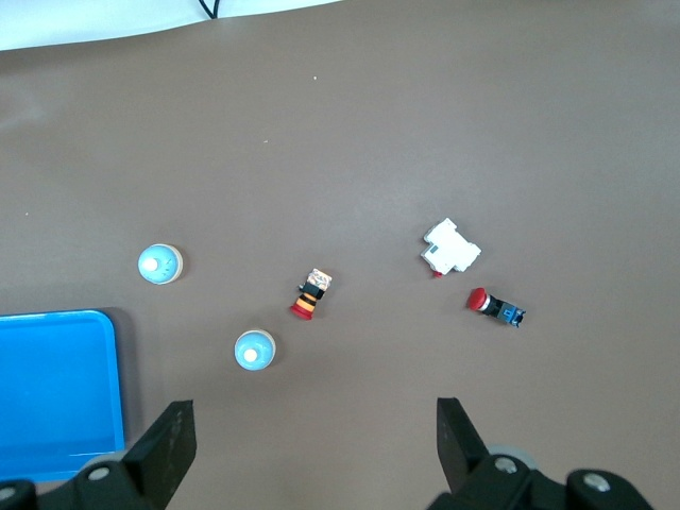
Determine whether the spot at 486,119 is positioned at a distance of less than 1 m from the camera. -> Yes.
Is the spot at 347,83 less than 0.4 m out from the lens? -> No.
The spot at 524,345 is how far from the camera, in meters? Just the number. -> 0.661
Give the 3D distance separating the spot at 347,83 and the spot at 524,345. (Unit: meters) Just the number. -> 0.508
